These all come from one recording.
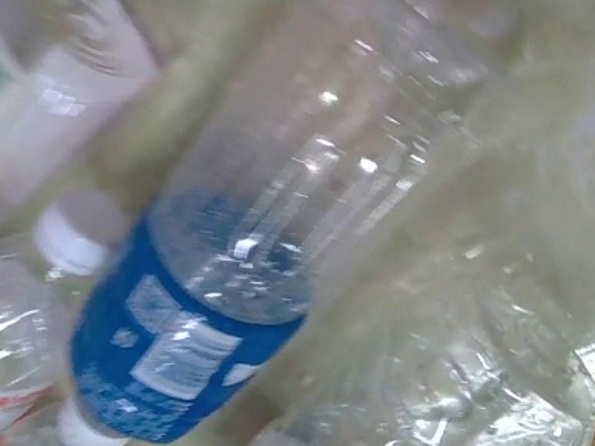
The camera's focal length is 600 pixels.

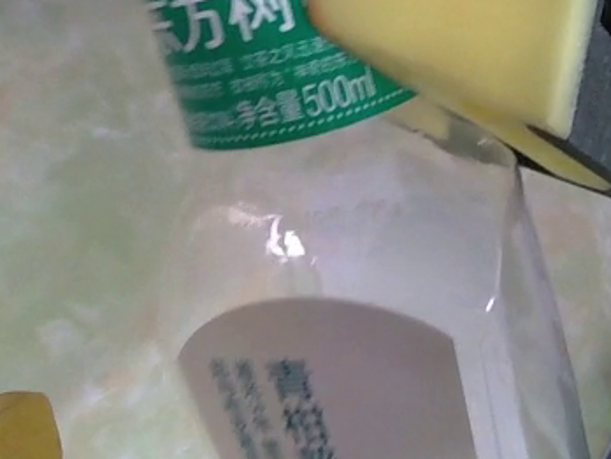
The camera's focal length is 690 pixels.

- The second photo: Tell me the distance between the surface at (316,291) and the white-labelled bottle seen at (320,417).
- About 2.2 centimetres.
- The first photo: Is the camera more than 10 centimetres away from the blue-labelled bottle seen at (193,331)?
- Yes.
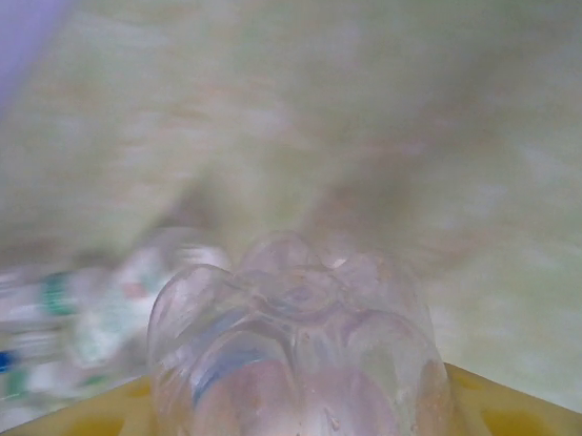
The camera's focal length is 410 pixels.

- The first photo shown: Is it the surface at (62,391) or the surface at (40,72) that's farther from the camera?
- Farther: the surface at (62,391)
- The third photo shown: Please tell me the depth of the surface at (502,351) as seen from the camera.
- 22.4 centimetres or so.
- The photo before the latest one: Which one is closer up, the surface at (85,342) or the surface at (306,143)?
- The surface at (306,143) is in front.
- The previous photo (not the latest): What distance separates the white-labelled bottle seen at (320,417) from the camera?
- Roughly 10.3 centimetres.
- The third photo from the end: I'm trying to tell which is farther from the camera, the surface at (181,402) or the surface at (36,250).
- My answer is the surface at (36,250).
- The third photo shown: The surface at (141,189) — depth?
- Its depth is about 37.7 centimetres.
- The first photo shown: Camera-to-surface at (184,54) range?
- It's about 22.1 centimetres away.
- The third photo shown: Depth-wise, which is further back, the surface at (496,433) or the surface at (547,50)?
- The surface at (547,50) is further away.
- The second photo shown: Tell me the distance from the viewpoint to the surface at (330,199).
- Roughly 9.7 centimetres from the viewpoint.
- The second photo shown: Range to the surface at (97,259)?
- The camera is 30.1 centimetres from the surface at (97,259).
